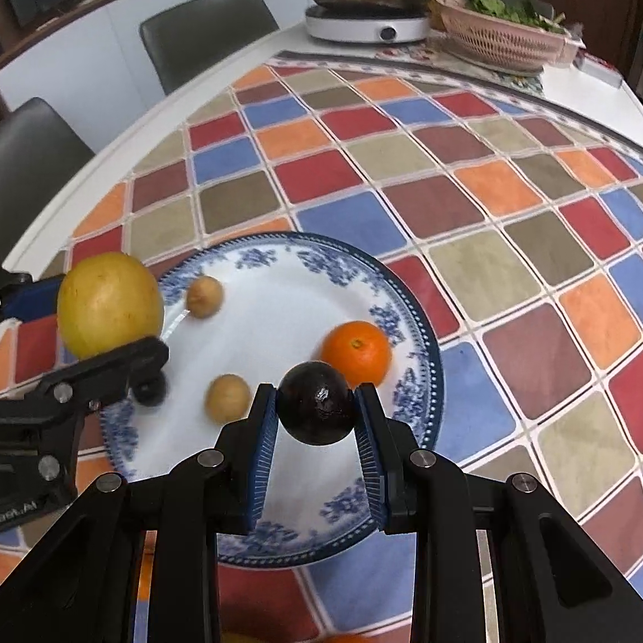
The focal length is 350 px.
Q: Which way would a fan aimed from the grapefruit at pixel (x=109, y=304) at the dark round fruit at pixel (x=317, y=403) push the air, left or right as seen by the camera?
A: Right
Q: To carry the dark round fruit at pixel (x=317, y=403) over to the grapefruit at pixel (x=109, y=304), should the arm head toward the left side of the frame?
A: Yes
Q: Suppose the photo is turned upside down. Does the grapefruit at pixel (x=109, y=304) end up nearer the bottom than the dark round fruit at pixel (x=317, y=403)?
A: Yes
